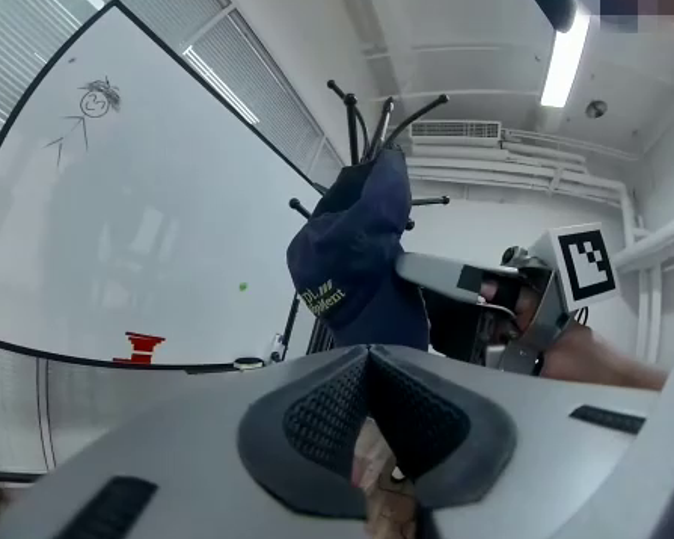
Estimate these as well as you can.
- distance camera the cap near (350, 254)
A) 42.1 cm
B) 91.4 cm
C) 198.4 cm
D) 19.4 cm
- D
- the depth at the point at (273, 50)?
A) 55.8 cm
B) 99.8 cm
C) 31.2 cm
- B
- nearer the camera? the point at (273, 64) or the point at (517, 209)
A) the point at (273, 64)
B) the point at (517, 209)
- A
